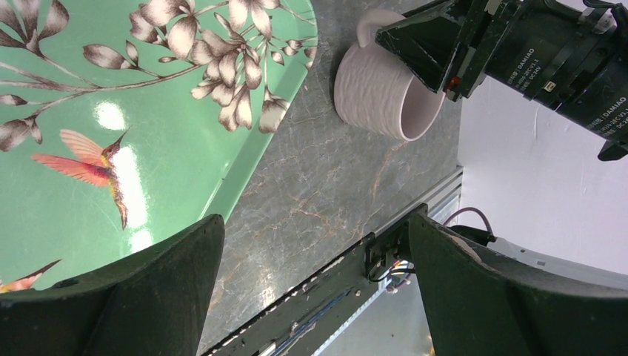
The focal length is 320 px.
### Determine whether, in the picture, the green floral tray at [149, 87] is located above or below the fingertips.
Above

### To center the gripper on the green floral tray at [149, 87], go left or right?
Left

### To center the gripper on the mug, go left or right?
Right

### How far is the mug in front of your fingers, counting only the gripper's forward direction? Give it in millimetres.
177 mm

